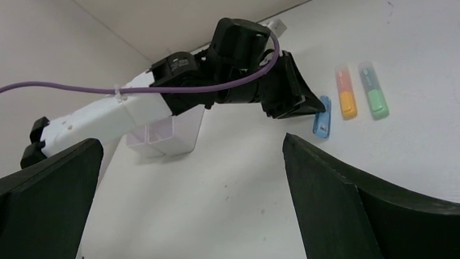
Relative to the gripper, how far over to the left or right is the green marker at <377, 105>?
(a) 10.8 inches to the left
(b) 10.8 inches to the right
(b) 10.8 inches to the right
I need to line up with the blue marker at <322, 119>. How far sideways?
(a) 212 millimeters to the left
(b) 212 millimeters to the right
(b) 212 millimeters to the right
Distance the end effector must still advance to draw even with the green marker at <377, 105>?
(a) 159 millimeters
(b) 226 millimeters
(b) 226 millimeters
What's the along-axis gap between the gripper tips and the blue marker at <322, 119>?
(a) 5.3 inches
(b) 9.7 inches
(b) 9.7 inches
